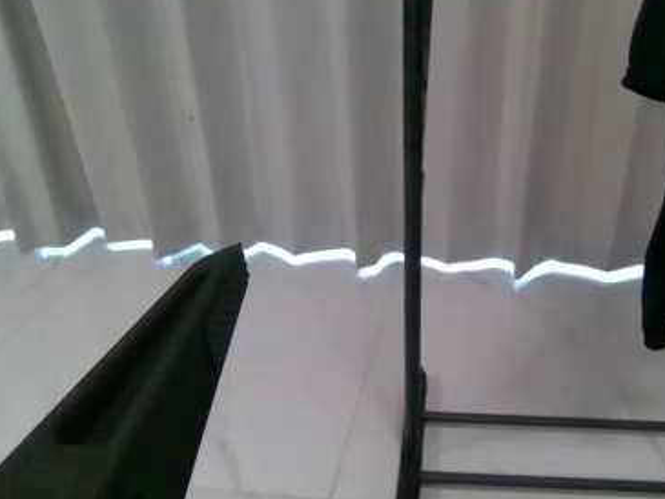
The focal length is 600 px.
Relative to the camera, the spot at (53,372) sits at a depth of 1.26 m.
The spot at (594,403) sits 1.08 m from the camera.
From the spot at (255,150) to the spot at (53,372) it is 0.67 m.
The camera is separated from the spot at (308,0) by 1.33 m.
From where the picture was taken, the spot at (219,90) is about 1.47 m away.
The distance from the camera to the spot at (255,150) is 1.54 m.
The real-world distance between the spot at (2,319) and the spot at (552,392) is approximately 1.21 m.
